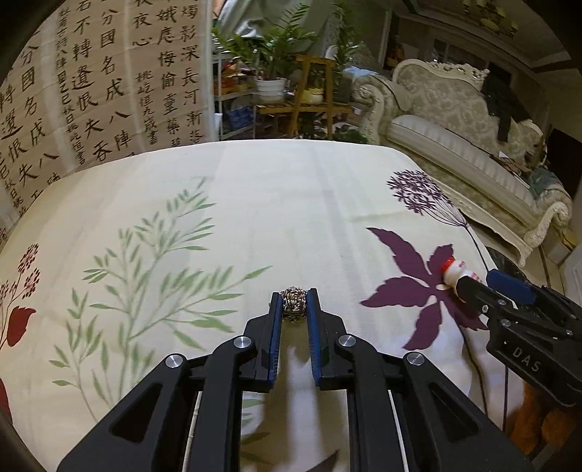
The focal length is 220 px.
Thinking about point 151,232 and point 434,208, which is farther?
point 434,208

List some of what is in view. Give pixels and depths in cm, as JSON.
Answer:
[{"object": "flowered tablecloth", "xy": [255, 203], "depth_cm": 21.4}, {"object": "bottle", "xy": [457, 274], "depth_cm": 14.7}, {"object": "small metal scouring ball", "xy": [293, 303], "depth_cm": 12.8}]

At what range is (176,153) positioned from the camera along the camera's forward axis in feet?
0.940

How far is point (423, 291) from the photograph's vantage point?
15.8 cm

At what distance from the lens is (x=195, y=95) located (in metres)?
0.689

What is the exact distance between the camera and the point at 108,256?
6.06 inches

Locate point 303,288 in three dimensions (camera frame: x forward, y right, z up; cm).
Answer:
(15.5, 0.7, -3.1)

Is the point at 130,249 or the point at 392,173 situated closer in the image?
the point at 130,249

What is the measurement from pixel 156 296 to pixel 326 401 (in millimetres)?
134

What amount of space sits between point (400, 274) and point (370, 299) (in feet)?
0.129

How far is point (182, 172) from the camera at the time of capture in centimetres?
24.9

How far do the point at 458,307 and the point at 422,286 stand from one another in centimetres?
4.1

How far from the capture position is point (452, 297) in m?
0.153

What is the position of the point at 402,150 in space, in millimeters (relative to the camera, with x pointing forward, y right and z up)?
(1289, 740, 635)

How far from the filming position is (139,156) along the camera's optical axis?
28.5 centimetres

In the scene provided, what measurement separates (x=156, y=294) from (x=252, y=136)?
4.666 ft

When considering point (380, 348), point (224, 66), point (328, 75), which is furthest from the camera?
point (224, 66)

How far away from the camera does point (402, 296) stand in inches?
6.04
